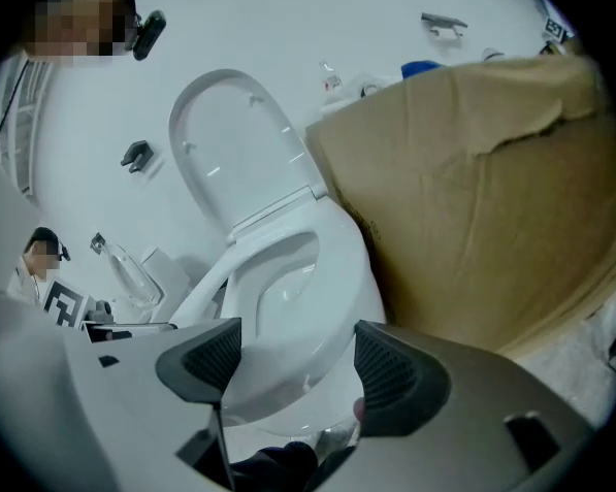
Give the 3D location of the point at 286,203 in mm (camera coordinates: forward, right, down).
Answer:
(472, -67, -132)

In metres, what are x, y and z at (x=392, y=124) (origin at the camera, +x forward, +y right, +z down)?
(0.097, 0.067, -0.095)

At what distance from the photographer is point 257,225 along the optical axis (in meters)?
0.487

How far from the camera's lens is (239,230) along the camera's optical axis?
492 mm

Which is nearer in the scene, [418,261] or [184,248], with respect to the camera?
[418,261]

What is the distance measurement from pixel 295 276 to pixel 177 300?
2.743 ft

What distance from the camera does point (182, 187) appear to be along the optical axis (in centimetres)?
67.6

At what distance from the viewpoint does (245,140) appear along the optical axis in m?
0.405

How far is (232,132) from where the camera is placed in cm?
38.7

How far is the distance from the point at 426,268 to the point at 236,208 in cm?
53.1

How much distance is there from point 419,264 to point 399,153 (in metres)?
0.112

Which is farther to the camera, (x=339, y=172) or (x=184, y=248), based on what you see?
(x=184, y=248)

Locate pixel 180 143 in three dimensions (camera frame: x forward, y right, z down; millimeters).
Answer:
(362, -411, -337)

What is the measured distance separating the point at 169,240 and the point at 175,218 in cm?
22.1

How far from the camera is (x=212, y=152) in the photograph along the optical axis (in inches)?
15.91

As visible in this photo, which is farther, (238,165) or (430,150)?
(238,165)

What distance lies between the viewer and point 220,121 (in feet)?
1.197

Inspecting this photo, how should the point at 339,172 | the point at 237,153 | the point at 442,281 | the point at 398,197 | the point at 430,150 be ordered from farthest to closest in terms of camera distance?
1. the point at 237,153
2. the point at 339,172
3. the point at 398,197
4. the point at 442,281
5. the point at 430,150

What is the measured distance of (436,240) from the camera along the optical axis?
0.347 ft

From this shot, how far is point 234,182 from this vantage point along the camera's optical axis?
457 millimetres

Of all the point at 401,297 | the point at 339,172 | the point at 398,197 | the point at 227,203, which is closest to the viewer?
the point at 398,197

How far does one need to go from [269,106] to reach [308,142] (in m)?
0.257

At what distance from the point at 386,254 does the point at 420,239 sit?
4.75 inches
